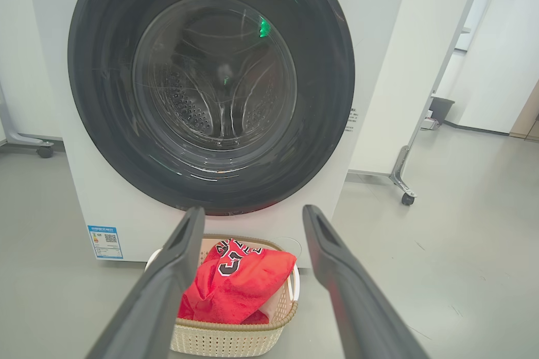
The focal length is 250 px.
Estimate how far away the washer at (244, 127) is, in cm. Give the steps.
True span: about 59.3 cm
Endpoints: (61, 127), (359, 127)
Span in the image = 359 - 61 = 298 px
Depth = focal length * true span / span in the image = 250 * 59.3 / 298 = 49.7 cm
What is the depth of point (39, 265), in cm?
55.9
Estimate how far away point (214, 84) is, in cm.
50.1
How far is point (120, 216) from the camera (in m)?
0.58
